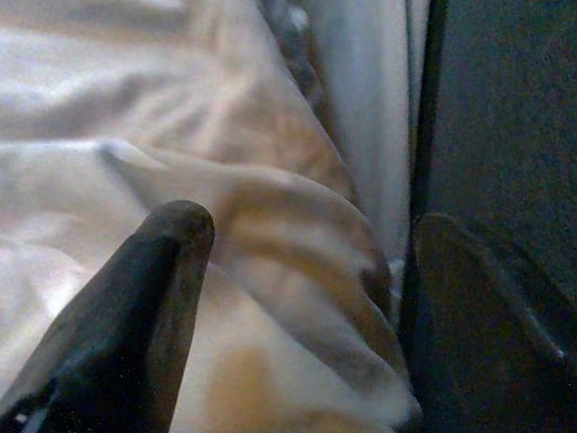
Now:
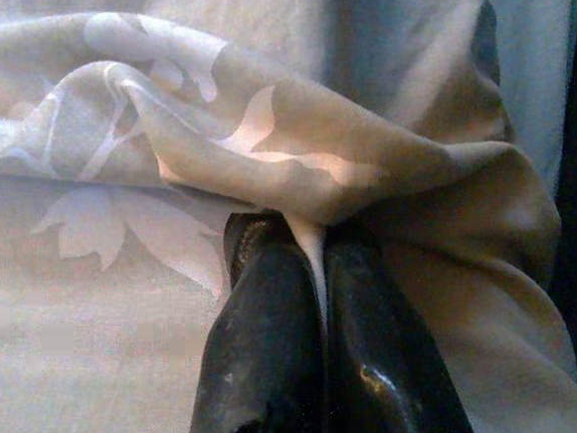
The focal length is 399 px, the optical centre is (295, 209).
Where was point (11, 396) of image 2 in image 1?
out of view
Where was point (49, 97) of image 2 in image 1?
[15, 230]
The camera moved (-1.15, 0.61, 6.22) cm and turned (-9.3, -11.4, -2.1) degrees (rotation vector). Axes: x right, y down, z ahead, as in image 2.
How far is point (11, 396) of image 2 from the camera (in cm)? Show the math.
Same point in image 1: out of view, so can't triangulate
Depth by eye ≈ 10.2 cm
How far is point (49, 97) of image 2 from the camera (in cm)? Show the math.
Same point in image 1: (15, 230)
Lens distortion: small
Corrected for the turn = (15, 230) rotated by (9.3, 11.4, 2.1) degrees = (120, 158)
Shift in x = 120 - 49 = 71 px
Pixels from centre = 120 - 295 = -175 px
Depth = (focal length * move right - pixels from centre * move ahead) / shift = (399 * (-1.15) - (-175) * 6.22) / 71 = (-458.85 - (-1088.5)) / 71 = 629.65 / 71 = 8.9 cm
